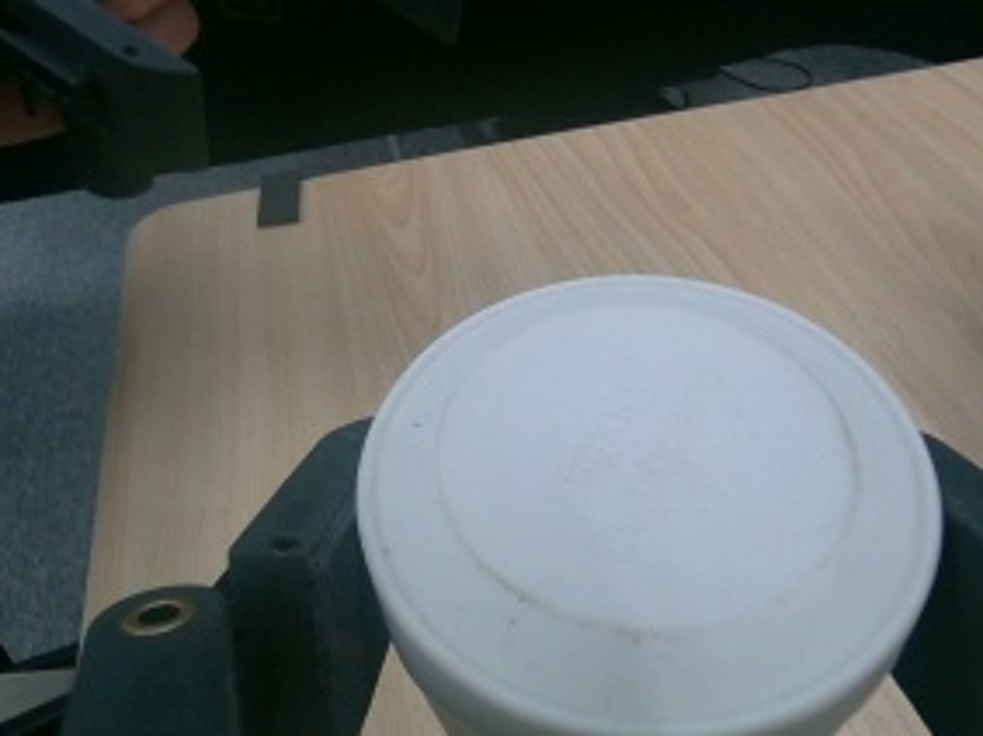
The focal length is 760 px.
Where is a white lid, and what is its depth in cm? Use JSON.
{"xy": [651, 494], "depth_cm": 7.4}
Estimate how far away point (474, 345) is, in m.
0.088
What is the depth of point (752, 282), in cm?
32.3
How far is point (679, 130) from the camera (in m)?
0.417
